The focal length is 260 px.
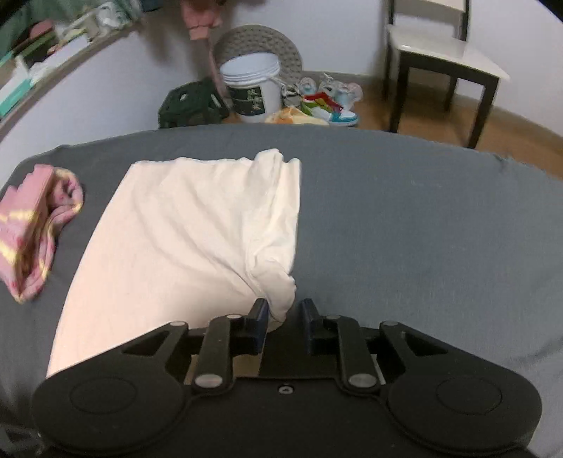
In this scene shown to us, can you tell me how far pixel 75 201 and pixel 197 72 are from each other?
52.28 inches

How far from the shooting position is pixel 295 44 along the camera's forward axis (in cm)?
102.5

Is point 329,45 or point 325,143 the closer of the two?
point 325,143

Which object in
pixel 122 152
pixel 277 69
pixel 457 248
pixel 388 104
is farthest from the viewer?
pixel 388 104

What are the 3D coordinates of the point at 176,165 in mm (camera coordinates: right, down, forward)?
(-110, -78, 233)

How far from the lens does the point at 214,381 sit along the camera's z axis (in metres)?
0.06

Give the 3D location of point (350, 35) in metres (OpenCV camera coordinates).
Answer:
(0.291, -0.990, 0.919)

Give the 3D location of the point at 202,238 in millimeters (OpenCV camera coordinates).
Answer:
(-64, -5, 189)

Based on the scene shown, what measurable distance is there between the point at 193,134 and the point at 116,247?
15.5 centimetres

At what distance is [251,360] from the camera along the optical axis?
148 millimetres

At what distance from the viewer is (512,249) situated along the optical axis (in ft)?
0.52

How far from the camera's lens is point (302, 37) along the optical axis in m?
0.99

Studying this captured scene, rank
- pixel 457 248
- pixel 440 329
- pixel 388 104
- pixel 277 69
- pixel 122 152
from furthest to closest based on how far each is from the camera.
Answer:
1. pixel 388 104
2. pixel 277 69
3. pixel 122 152
4. pixel 457 248
5. pixel 440 329

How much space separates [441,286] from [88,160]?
1.467 ft

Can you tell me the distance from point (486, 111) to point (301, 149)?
924mm

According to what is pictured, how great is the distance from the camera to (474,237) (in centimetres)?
16.9

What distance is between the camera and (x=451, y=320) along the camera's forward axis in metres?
0.14

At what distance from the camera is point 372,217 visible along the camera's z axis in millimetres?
189

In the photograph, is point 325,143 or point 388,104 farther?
point 388,104

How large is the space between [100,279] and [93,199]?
12.1 centimetres

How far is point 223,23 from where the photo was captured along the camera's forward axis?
0.92 meters

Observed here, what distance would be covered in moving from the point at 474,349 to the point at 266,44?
4.592 ft

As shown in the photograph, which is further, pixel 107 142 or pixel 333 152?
pixel 107 142
